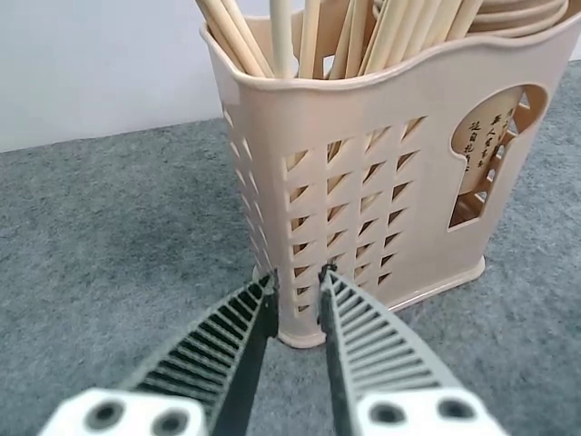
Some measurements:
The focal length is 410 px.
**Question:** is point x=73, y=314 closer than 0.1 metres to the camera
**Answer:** no

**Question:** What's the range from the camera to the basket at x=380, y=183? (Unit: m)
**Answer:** 0.168 metres

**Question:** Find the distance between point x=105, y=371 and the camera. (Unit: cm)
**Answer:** 22.8 centimetres

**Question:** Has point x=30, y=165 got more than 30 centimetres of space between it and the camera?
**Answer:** yes

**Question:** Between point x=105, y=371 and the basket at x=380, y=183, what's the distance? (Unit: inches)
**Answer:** 7.1 inches

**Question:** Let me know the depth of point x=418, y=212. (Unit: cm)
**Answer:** 19.2 centimetres

